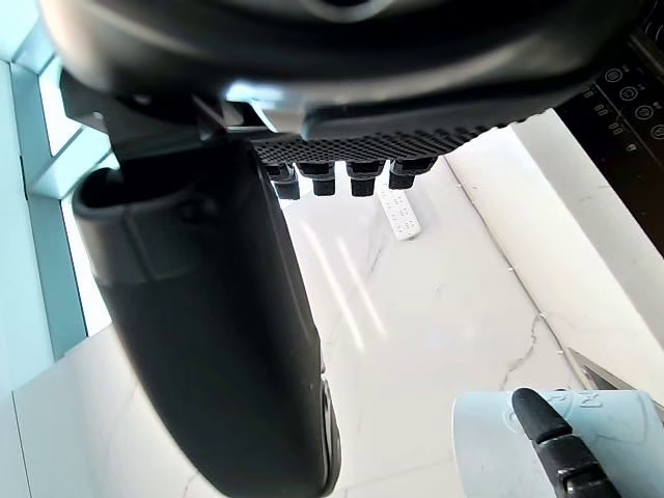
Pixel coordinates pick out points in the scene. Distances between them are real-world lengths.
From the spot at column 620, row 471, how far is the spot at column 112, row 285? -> 0.196 metres.
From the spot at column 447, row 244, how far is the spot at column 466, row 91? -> 0.853 metres.
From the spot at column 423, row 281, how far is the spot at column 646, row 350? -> 0.573 metres.
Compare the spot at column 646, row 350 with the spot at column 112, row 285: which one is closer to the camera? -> The spot at column 112, row 285.
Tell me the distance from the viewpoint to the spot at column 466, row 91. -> 0.047 metres.
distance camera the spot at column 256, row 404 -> 0.064 metres.
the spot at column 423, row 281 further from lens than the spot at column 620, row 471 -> Yes.
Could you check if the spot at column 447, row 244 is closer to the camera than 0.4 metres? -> No.
